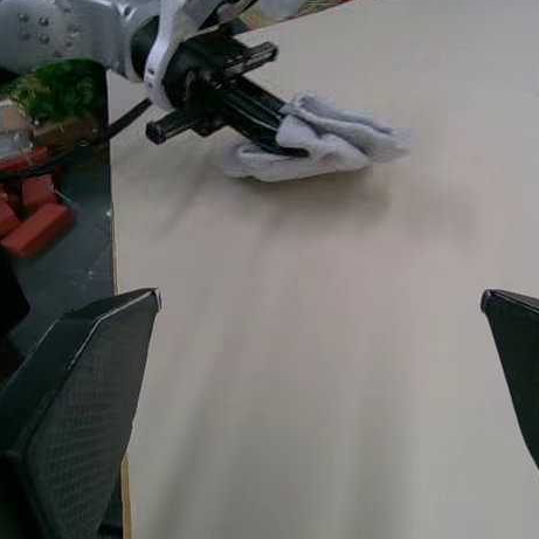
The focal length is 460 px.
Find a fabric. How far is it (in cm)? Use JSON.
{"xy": [343, 140], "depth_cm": 30.6}
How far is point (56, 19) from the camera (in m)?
0.293
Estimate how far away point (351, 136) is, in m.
0.307
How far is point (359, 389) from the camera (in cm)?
23.0
